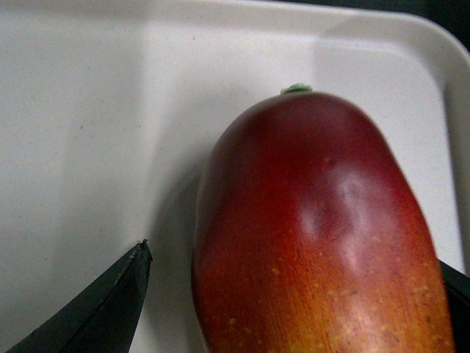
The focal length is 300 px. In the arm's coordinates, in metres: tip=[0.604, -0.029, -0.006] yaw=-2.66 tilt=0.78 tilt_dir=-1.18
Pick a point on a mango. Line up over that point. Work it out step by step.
Mango: pixel (323, 242)
Spot straight below the gripper: (267, 249)
Gap right in the image ≈ 0.006 m
Gap up in the image ≈ 0.000 m
Image right, in the arm's axes = (cos(yaw), sin(yaw)) = (cos(-2.66), sin(-2.66)) = (-0.886, -0.463)
Image up, in the arm's axes = (-sin(yaw), cos(yaw)) = (0.463, -0.886)
Move = gap right × image right + gap up × image up = 0.006 × (-0.886, -0.463) + 0.000 × (0.463, -0.886) = (-0.005, -0.003) m
Goal = tip + move = (0.604, -0.029) + (-0.005, -0.003) = (0.599, -0.032) m
Distance to move = √((-0.005)² + (-0.003)²) = 0.006 m
Lined up already (within 0.02 m)? 0.006 < 0.02, so yes
